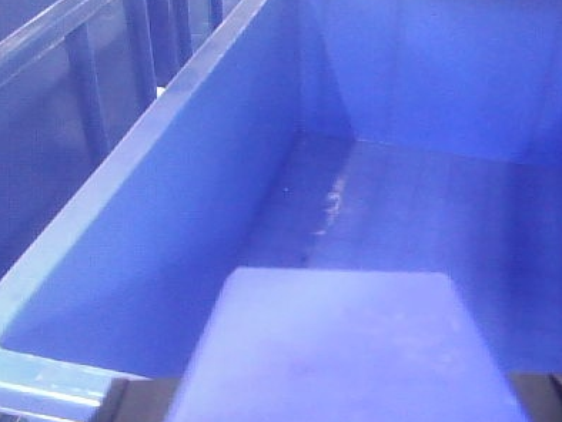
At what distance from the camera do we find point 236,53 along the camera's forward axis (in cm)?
50.1

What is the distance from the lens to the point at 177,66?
743 millimetres

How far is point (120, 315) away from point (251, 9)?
26.6 cm

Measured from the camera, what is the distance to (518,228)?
578mm

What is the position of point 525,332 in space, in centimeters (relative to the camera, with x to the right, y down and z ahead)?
(17.5, 8.7, 48.9)

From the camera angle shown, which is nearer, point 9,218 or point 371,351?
point 371,351

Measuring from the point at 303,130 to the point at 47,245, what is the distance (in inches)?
15.27

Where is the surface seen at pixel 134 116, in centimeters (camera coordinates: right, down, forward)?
(-13.3, -8.7, 66.7)

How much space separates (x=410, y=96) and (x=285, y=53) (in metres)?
0.12

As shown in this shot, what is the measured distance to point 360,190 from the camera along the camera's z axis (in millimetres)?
623

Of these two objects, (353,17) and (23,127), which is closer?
(23,127)

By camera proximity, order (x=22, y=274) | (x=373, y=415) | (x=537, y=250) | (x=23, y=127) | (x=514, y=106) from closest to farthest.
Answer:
(x=373, y=415), (x=22, y=274), (x=23, y=127), (x=537, y=250), (x=514, y=106)

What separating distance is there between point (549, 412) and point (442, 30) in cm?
54.8

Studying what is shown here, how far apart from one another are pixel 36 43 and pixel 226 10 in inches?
15.02

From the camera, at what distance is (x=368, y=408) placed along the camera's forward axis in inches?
3.09

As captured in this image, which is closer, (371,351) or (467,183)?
(371,351)

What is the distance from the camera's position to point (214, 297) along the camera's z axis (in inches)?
20.26

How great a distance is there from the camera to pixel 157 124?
410mm

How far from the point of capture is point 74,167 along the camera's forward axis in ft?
1.91

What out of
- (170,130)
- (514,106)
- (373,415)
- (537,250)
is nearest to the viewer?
(373,415)

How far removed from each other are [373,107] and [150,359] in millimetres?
343

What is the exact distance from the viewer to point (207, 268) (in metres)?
0.49

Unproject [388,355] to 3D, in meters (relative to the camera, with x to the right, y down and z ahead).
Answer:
(0.014, 0.019, 0.091)
